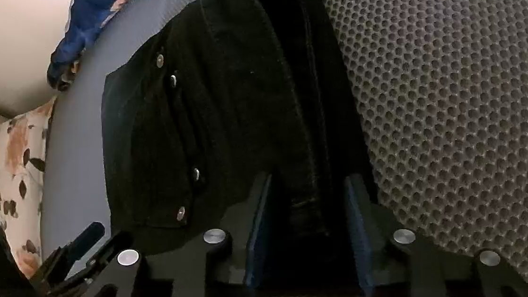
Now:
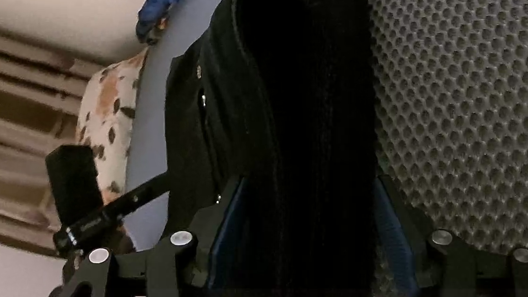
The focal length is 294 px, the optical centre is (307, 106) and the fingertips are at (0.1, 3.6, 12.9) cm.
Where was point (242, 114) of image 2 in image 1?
[251, 62]
